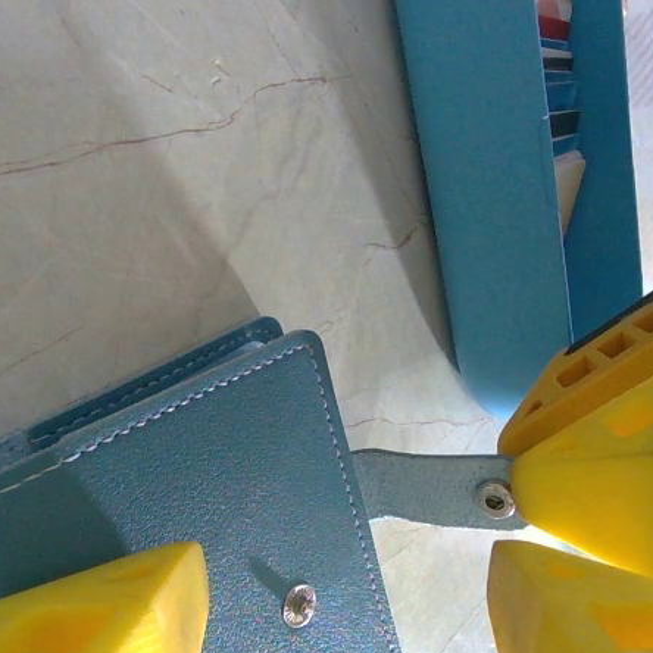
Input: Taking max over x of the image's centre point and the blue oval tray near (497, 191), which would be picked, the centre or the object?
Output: the object
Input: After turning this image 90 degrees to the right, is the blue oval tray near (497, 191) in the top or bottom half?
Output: bottom
